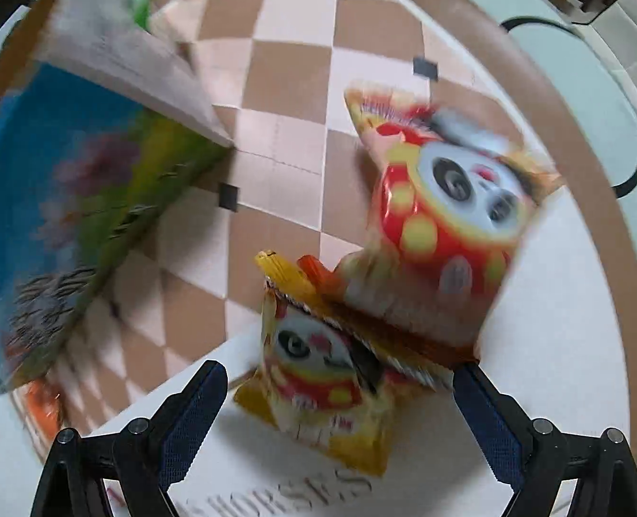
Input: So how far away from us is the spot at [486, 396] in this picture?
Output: 0.076 metres
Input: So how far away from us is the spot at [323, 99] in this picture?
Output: 0.147 metres
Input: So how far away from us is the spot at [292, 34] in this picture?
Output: 0.146 metres
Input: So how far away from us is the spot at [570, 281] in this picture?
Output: 0.113 metres
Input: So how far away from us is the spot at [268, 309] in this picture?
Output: 0.122 metres
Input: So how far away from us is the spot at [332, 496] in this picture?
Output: 0.148 metres
